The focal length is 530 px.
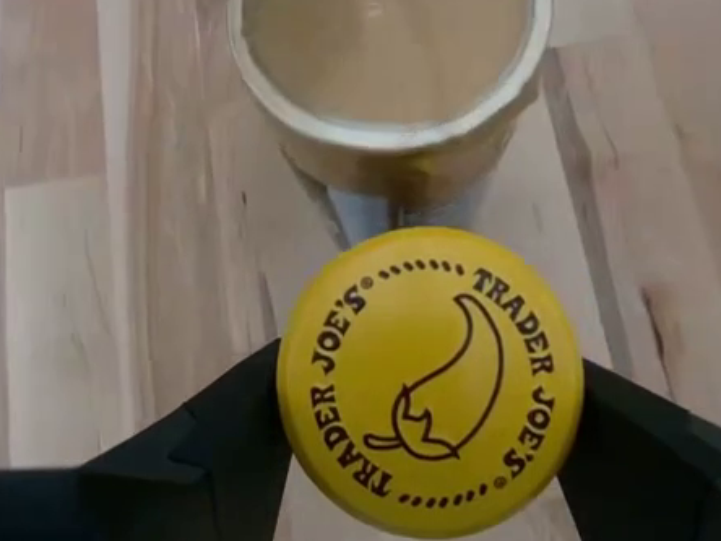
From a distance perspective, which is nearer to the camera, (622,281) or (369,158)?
(369,158)

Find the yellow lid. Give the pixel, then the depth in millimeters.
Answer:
(429, 382), 78 millimeters

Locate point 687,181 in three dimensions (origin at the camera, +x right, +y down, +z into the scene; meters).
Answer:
(0.122, -0.033, 0.194)

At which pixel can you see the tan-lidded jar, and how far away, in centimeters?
(393, 52), 9.5 centimeters

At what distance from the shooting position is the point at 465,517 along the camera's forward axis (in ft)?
0.256

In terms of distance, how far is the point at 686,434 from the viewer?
6.7 cm

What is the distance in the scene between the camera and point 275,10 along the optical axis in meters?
0.098

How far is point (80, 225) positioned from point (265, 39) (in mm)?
151

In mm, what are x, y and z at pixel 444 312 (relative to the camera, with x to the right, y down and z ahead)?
(13, 6, 80)

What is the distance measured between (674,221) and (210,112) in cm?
18.5

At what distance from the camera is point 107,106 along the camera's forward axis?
0.728 feet

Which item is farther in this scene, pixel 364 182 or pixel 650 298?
pixel 650 298

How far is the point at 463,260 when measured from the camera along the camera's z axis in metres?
0.082

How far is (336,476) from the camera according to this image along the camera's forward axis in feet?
0.257

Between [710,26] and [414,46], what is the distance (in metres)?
0.179

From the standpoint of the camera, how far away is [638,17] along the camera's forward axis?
0.209 meters

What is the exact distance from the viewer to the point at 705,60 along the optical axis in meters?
0.203

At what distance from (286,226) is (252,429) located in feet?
0.451

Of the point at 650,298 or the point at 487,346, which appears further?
the point at 650,298
